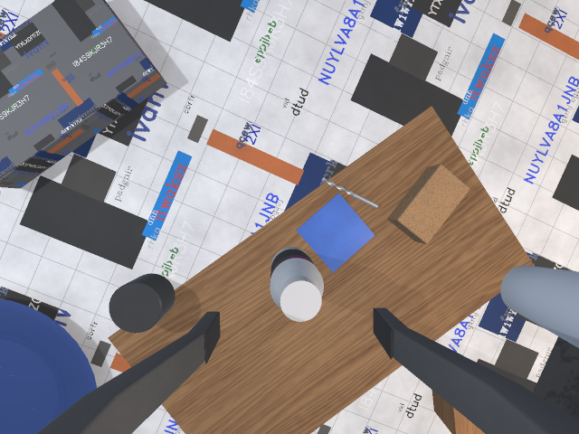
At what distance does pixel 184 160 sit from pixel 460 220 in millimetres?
320

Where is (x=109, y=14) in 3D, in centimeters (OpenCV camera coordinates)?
(-16.8, -19.0, 23.3)

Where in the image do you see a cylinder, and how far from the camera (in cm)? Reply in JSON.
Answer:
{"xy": [141, 303], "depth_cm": 24.0}

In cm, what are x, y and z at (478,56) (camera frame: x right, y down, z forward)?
(21.5, -18.3, 28.4)

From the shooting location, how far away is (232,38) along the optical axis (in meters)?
0.268

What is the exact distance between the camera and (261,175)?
0.276m

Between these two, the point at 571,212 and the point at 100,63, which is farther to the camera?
the point at 571,212

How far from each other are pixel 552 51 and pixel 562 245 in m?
0.228

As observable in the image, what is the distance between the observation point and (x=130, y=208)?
269 millimetres

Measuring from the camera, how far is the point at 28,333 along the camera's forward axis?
0.258 m

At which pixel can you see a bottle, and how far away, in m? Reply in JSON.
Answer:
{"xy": [296, 284], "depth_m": 0.178}

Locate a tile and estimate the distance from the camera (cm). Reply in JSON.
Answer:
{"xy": [336, 232], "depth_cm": 28.0}

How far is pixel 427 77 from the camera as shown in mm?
282

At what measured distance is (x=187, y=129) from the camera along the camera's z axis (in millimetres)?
269

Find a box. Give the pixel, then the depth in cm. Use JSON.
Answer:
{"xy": [429, 203], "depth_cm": 26.2}

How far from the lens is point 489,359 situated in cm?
30.1

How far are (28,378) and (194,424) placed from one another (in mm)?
182

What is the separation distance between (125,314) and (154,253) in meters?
0.063

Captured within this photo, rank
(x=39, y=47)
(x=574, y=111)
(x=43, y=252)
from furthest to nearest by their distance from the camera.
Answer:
(x=574, y=111), (x=43, y=252), (x=39, y=47)

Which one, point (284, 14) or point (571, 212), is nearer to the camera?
point (284, 14)

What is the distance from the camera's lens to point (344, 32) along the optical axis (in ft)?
0.900
